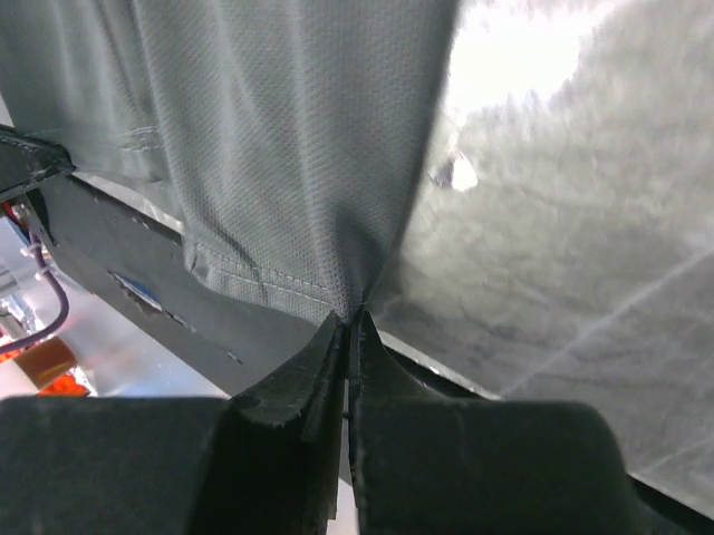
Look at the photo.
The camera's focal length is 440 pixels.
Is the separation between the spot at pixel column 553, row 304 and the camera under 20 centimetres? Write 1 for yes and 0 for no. 1
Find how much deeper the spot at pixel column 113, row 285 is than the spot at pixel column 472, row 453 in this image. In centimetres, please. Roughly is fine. 29
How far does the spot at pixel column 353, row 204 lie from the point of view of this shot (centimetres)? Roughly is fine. 11
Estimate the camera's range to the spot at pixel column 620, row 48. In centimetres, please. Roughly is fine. 7
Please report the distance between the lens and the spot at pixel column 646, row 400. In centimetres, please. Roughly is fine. 10
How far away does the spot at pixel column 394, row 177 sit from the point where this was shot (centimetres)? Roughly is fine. 11
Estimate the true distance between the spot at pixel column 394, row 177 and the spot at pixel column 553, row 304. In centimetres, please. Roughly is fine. 5
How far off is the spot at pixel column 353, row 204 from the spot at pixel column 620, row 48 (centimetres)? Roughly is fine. 6
